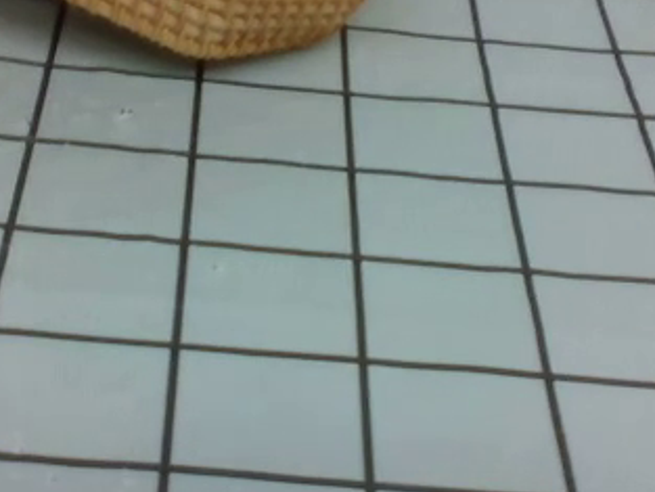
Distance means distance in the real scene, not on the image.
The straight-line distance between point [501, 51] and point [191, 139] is 0.123 metres.
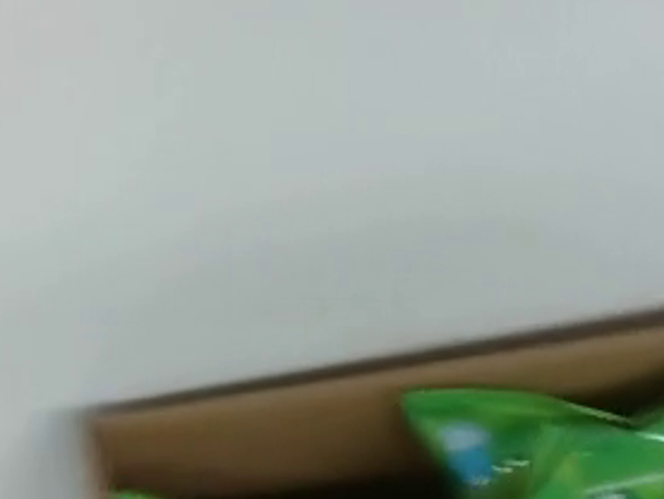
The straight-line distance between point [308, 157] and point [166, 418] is 0.095 metres.
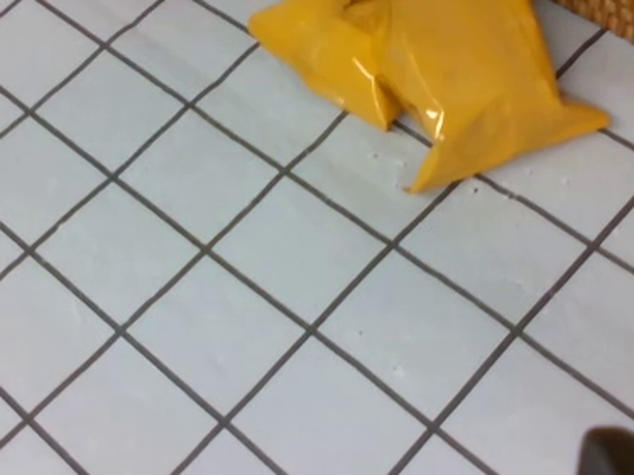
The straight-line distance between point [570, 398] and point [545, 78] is 0.101 metres.
